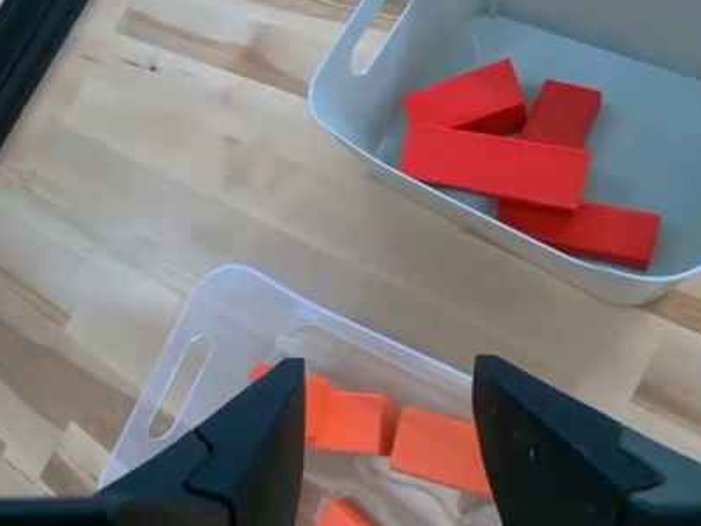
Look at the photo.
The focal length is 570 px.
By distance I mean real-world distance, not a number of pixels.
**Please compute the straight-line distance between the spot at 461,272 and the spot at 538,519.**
~9.8 inches

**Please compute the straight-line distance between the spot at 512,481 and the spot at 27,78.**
~21.6 inches

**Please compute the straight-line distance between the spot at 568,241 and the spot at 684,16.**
~4.7 inches

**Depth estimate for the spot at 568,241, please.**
~11.3 inches

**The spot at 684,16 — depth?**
~11.0 inches

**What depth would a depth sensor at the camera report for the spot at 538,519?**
~3.1 inches

